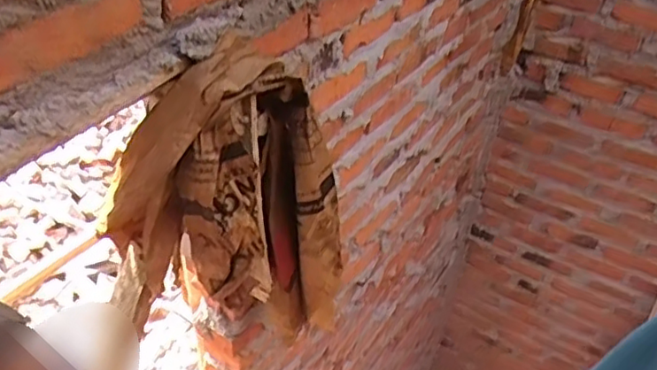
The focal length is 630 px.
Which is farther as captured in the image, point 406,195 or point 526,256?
point 526,256

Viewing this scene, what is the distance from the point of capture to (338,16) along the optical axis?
0.774 m

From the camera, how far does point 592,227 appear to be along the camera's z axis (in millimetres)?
1635

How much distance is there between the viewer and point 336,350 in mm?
1296

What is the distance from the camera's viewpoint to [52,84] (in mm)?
467

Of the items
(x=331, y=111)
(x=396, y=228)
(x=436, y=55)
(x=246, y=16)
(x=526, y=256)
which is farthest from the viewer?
(x=526, y=256)

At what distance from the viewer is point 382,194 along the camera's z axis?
3.845ft

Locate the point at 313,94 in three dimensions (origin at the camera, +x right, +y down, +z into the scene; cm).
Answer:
(-1.9, -11.7, 81.0)

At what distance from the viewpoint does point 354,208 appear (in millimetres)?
1086

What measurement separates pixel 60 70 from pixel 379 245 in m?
0.858

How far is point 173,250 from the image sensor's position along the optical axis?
631 mm

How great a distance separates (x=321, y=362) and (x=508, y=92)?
803mm

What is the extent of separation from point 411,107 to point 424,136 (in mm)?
148

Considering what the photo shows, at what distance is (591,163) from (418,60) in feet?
2.289

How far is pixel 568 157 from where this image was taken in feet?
5.118

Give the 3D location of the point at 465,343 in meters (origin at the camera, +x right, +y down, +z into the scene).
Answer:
(0.461, 0.532, 2.119)

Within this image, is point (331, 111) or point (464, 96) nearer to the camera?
point (331, 111)

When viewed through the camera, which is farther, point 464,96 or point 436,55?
point 464,96

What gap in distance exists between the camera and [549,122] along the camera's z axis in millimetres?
1521

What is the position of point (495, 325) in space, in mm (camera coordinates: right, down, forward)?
(534, 449, 2013)

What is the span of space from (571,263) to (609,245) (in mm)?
129

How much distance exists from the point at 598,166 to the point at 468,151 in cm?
31.4

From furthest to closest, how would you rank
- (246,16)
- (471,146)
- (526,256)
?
(526,256) > (471,146) > (246,16)
